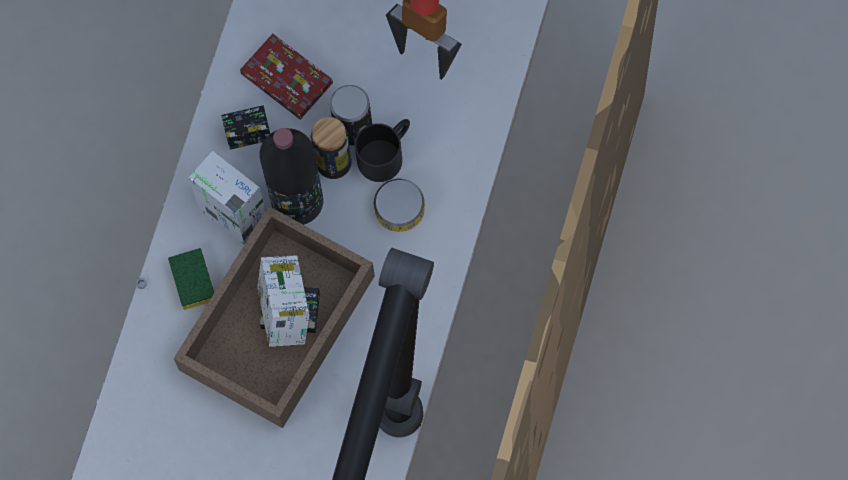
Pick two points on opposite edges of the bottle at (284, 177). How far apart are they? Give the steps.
Real span ≈ 8.4 cm
Opposite edges: (266, 182), (317, 170)
Span in the image = √((317 - 266)² + (182 - 170)²) = 52 px
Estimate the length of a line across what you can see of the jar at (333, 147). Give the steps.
Real span ≈ 5.6 cm
Opposite edges: (314, 150), (348, 145)
Span in the image = √((348 - 314)² + (150 - 145)²) = 34 px
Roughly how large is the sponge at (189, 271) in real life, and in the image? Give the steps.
Real span ≈ 9.1 cm
Opposite edges: (184, 253), (199, 304)
Span in the image = √((199 - 184)² + (304 - 253)²) = 53 px
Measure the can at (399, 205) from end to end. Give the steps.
Real span ≈ 8.9 cm
Opposite edges: (399, 179), (399, 231)
Span in the image = 231 - 179 = 52 px
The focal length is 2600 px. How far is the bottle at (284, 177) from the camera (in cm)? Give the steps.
Depth = focal length · real span / span in the image = 2600 · 8.4 / 52 = 420.0 cm
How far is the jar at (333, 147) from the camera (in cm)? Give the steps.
Depth = focal length · real span / span in the image = 2600 · 5.6 / 34 = 428.2 cm
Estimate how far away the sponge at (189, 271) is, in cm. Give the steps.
Depth = focal length · real span / span in the image = 2600 · 9.1 / 53 = 446.4 cm
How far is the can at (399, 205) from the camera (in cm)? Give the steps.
Depth = focal length · real span / span in the image = 2600 · 8.9 / 52 = 445.0 cm
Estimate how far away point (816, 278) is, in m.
5.116
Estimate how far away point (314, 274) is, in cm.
433.9
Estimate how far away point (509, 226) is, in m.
5.166
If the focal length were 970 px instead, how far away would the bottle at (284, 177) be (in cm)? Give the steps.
Depth = focal length · real span / span in the image = 970 · 8.4 / 52 = 156.7 cm
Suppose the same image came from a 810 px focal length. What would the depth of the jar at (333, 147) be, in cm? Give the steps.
Depth = focal length · real span / span in the image = 810 · 5.6 / 34 = 133.4 cm
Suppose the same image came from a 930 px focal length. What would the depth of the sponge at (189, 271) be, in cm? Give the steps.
Depth = focal length · real span / span in the image = 930 · 9.1 / 53 = 159.7 cm
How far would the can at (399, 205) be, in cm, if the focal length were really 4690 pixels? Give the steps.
Depth = focal length · real span / span in the image = 4690 · 8.9 / 52 = 802.7 cm
